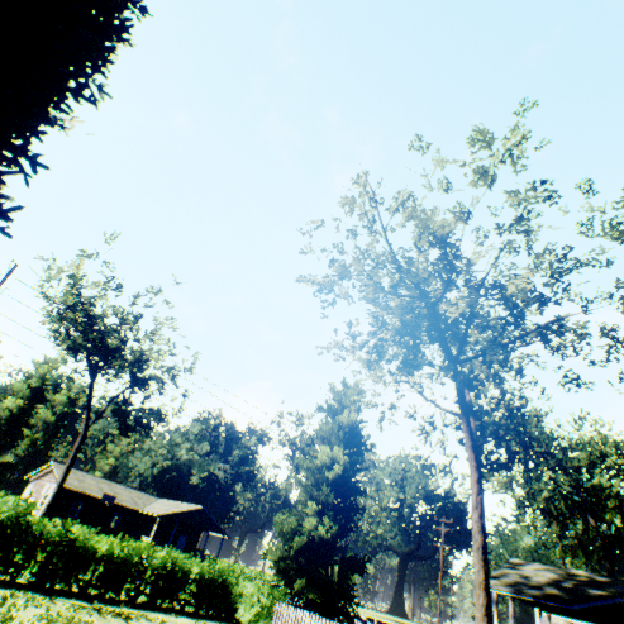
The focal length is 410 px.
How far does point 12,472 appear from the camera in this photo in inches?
2844

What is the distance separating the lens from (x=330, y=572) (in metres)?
26.1

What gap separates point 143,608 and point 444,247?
20869 millimetres

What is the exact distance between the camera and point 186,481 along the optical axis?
224 feet

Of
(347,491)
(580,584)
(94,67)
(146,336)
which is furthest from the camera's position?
(146,336)

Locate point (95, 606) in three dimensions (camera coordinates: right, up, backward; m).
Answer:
(-7.69, -10.44, -14.87)

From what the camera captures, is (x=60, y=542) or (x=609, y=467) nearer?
(x=60, y=542)

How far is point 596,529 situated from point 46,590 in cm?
4173

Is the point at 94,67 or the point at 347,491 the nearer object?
the point at 94,67

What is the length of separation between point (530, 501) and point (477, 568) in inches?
1451

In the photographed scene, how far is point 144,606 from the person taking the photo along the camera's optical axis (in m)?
18.0

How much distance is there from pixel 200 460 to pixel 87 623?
6218 cm

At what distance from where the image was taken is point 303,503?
94.5ft

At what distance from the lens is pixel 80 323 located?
36.0 meters

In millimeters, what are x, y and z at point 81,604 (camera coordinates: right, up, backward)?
(-8257, -10449, -15009)

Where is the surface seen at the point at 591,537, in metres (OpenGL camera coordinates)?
(25.42, -20.37, -37.38)

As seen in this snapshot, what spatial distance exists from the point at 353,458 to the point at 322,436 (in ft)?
9.89

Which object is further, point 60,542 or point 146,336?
point 146,336

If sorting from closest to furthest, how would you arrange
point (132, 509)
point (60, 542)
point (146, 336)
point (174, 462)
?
point (60, 542), point (146, 336), point (132, 509), point (174, 462)

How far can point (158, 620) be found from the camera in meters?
16.0

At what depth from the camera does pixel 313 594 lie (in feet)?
78.7

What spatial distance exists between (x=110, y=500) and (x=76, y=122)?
46808mm

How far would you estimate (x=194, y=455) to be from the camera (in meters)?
73.5
